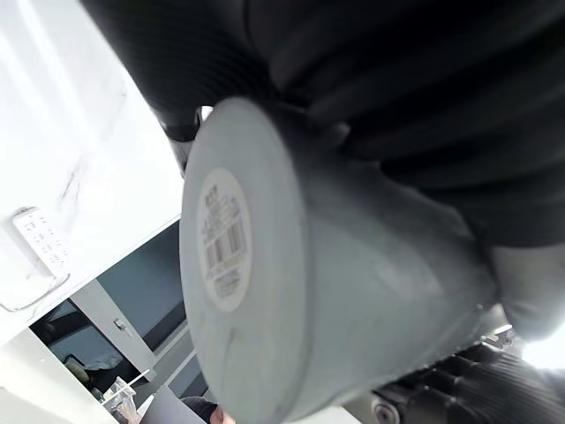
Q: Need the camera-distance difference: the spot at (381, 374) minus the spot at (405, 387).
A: -2.3 inches
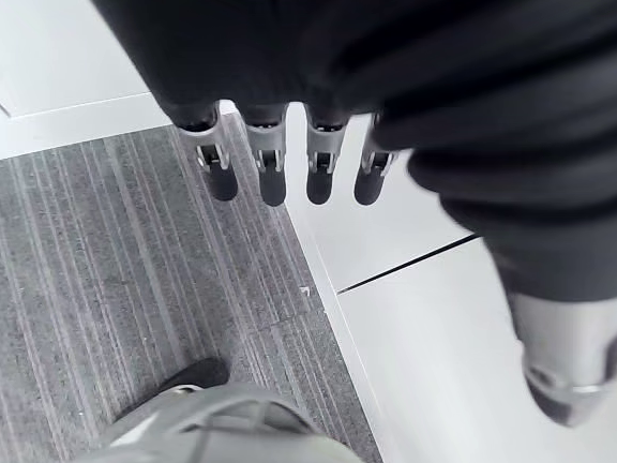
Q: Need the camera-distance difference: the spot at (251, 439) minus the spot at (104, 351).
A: -13.2 inches
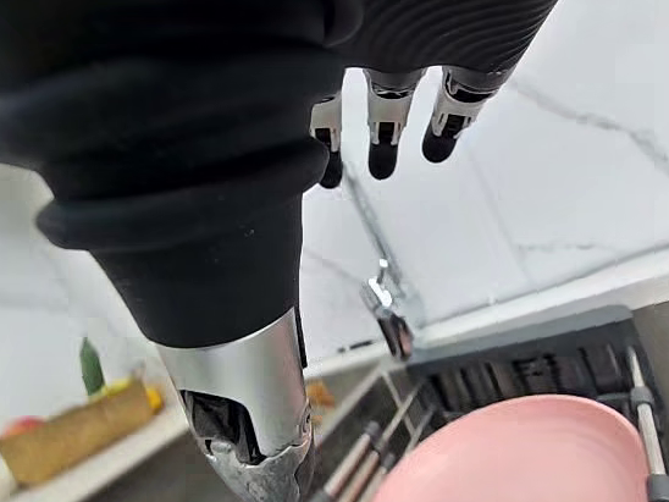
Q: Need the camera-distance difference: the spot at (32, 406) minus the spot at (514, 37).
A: 27.8 inches
